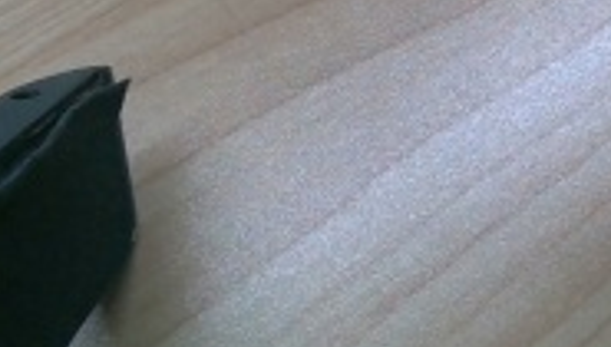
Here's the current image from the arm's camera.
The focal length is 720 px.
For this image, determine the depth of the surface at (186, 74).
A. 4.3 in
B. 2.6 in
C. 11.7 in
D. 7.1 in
A
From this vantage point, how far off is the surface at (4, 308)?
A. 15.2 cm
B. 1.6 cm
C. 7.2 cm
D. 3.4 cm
C
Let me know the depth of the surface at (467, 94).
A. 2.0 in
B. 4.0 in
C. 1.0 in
B
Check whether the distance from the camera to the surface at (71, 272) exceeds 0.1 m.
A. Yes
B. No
B
